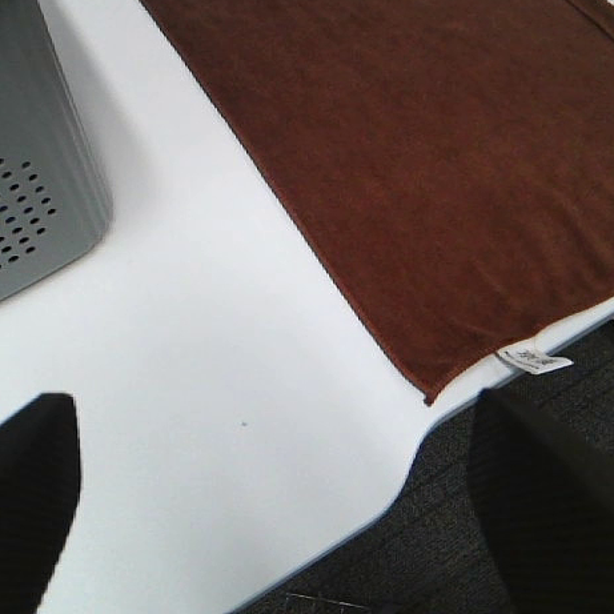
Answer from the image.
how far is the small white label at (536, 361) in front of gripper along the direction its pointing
About 22.7 centimeters.
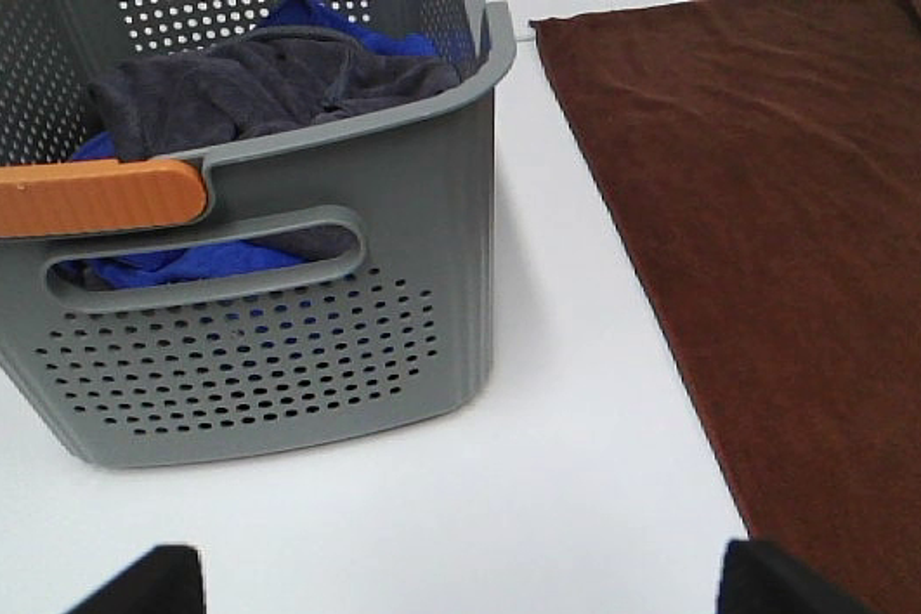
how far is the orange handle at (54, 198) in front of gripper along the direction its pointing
About 19.5 centimeters.
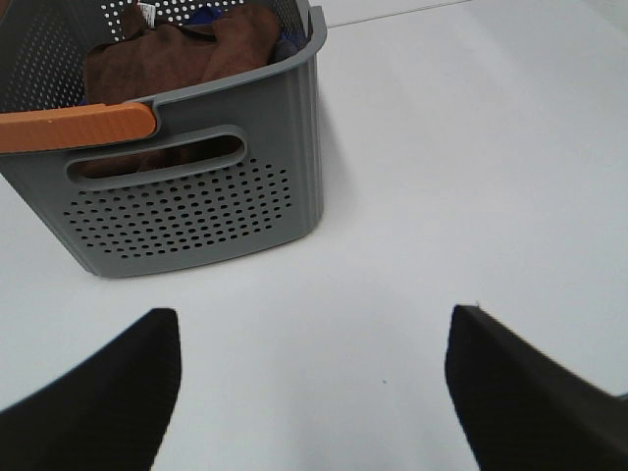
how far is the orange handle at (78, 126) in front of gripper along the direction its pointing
About 19.1 centimeters.
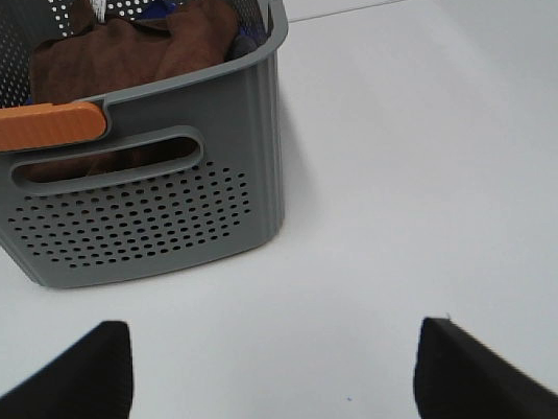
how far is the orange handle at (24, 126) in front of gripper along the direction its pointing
About 19.1 centimeters.
